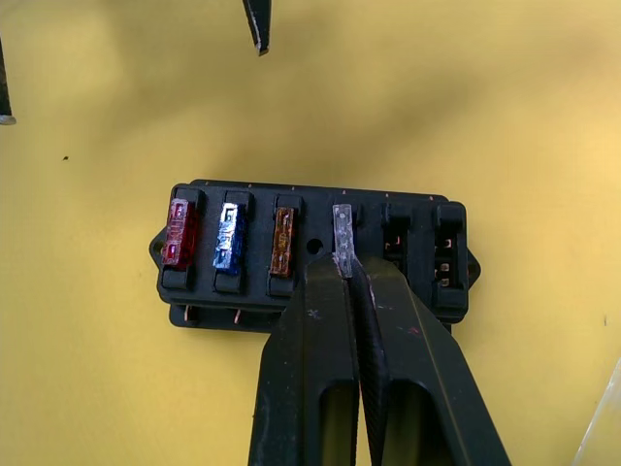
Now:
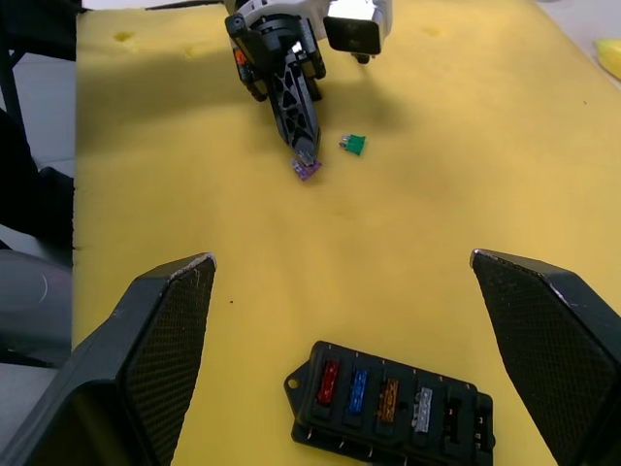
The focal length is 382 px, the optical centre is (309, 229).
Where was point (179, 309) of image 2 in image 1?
on the gripper
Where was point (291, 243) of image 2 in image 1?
[143, 57]
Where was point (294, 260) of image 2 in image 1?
[149, 80]
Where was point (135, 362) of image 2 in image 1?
on the gripper
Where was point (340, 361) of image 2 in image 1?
[201, 201]
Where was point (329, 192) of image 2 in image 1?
out of view
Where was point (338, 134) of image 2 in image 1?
out of view
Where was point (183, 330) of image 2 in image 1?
on the gripper
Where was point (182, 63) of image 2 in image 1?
out of view
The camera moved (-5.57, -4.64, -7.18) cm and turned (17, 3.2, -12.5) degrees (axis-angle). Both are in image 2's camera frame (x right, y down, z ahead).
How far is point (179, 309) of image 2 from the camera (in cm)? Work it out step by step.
Same point in image 1: it moves with the camera, so can't triangulate
Depth: about 7.7 cm
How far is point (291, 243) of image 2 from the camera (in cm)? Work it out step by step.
Same point in image 1: (143, 57)
Lens distortion: small
With the camera's turn undone = (143, 57) rotated by (-17, -3.2, 12.5) degrees = (161, 147)
Shift in x = 161 - 291 = -130 px
Pixels from centre = 161 - 309 = -148 px
Depth = (focal length * move right - pixels from centre * move ahead) / shift = (382 * (-5.57) - (-148) * (-7.18)) / (-130) = (-2127.74 - 1062.64) / (-130) = -3190.38 / (-130) = 24.5 cm
